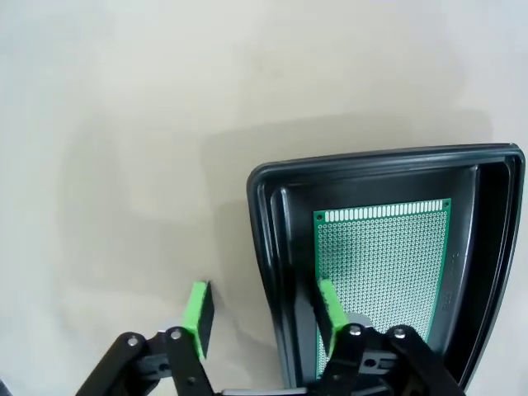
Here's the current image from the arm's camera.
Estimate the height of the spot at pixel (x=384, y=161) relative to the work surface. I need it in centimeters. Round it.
3 cm
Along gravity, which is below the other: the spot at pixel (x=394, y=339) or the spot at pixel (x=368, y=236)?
the spot at pixel (x=368, y=236)
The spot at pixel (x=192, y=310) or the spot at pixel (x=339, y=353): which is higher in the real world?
the spot at pixel (x=339, y=353)
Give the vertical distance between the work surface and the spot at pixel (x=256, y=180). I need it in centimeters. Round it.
3 cm
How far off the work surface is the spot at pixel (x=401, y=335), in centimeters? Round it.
6 cm
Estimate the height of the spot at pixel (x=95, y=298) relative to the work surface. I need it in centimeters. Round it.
0 cm
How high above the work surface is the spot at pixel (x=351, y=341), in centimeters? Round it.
6 cm
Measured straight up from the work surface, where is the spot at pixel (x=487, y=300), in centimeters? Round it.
3 cm
